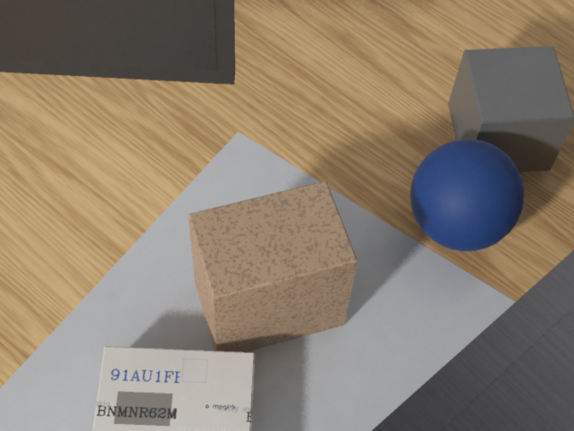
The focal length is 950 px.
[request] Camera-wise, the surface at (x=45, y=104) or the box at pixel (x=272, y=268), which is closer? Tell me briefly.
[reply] The box at pixel (x=272, y=268) is the nearer one.
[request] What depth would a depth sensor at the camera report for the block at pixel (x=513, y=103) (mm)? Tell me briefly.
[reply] Looks like 569 millimeters.
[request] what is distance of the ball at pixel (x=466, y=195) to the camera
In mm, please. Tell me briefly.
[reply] I'd estimate 530 millimeters.
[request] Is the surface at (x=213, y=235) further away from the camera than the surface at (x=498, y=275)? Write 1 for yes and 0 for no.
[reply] 0
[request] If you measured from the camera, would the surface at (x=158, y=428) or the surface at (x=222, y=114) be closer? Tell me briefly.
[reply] Looks like the surface at (x=158, y=428).
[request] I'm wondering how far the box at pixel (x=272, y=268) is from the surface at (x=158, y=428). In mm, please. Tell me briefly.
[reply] About 102 millimeters.
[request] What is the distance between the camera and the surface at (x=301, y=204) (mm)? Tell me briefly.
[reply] Roughly 499 millimeters.
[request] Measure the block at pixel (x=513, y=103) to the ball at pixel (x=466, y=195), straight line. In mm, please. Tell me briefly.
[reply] 77 millimeters or so.
